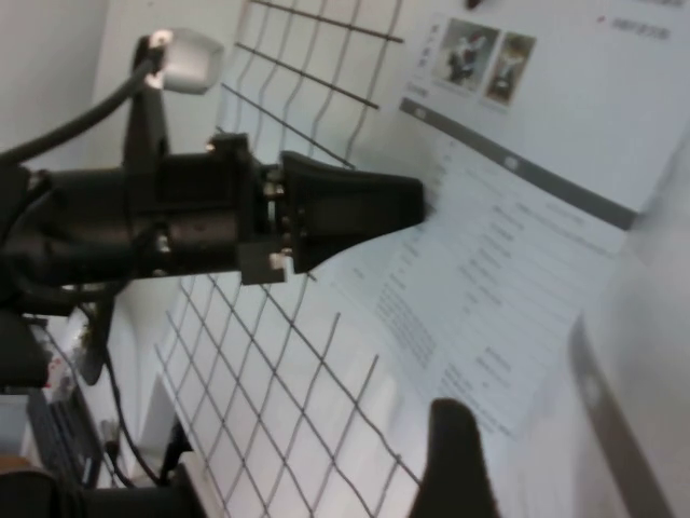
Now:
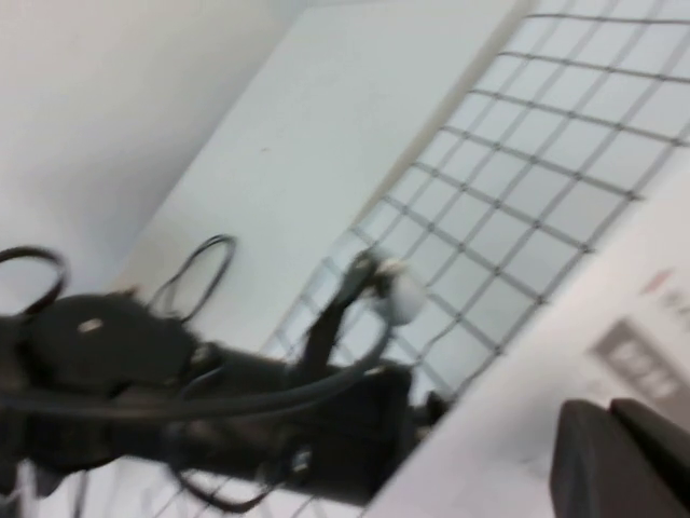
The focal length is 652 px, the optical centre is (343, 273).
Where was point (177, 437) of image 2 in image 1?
[45, 262]
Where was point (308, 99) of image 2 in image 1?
out of view
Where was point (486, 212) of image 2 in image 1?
out of view
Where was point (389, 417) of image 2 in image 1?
[232, 184]
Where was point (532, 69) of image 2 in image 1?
out of view
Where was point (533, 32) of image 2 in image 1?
out of view
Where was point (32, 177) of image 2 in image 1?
out of view
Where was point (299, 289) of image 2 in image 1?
[208, 122]
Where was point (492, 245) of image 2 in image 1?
[344, 2]
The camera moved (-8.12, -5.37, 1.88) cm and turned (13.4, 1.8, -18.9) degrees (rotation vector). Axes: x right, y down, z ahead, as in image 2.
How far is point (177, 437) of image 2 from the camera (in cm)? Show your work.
Same point in image 1: (45, 262)
Lens distortion: small
Without the rotation = (45, 262) rotated by (-13.4, -1.8, 18.9) degrees = (13, 312)
Disparity in x = 13 - 177 = -164 px
Pixels from centre = 13 - 343 = -330 px
Depth = (focal length · move right - pixels from centre · move ahead) / disparity = (652 · (-8.12) - (-330) · 1.88) / (-164) = (-5294.24 - (-620.4)) / (-164) = -4673.84 / (-164) = 28.5 cm
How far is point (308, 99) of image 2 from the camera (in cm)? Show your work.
Same point in image 1: out of view, so can't triangulate
Depth ≈ 94.2 cm
